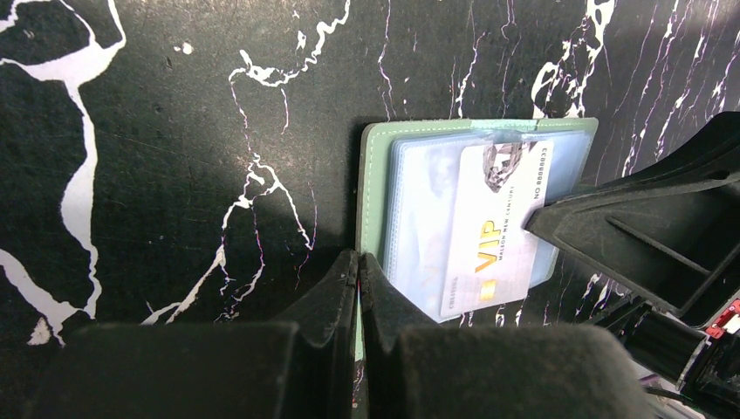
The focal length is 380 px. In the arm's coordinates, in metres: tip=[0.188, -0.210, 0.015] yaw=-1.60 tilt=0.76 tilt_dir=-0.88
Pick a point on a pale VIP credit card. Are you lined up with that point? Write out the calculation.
Pale VIP credit card: at (493, 230)
Going straight down, the gripper lands at: (353, 255)
Error right in the image ~ 0.071 m
Error up in the image ~ -0.004 m
Image right, in the arm's axes = (cos(yaw), sin(yaw)) = (cos(-1.60), sin(-1.60)) = (-0.029, -1.000)
Image up, in the arm's axes = (-sin(yaw), cos(yaw)) = (1.000, -0.029)
Move = error right * image right + error up * image up = 0.071 * (-0.029, -1.000) + (-0.004) * (1.000, -0.029) = (-0.006, -0.071) m
Goal = tip + move = (0.188, -0.210) + (-0.006, -0.071) = (0.182, -0.281) m
Distance to move = sqrt((-0.006)**2 + (-0.071)**2) = 0.071 m
Lined up (within 0.02 m)? 0.071 >= 0.02, so no
